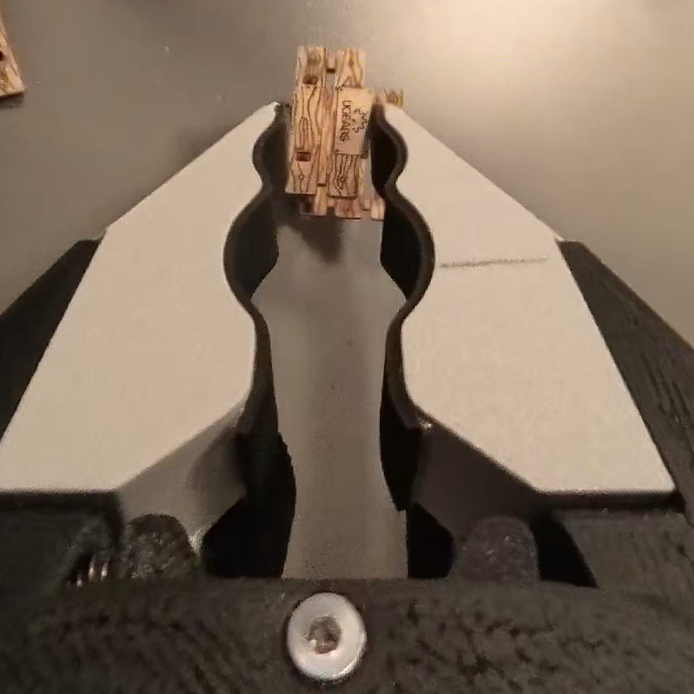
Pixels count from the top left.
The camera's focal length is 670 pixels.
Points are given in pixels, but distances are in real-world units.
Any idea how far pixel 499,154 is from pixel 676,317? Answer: Approx. 8.6 centimetres
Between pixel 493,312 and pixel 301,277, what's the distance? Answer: Approx. 9.0 centimetres
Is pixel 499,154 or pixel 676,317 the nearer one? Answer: Pixel 499,154
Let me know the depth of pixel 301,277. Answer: Approx. 16.9 centimetres
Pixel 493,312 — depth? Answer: Approx. 8.6 centimetres
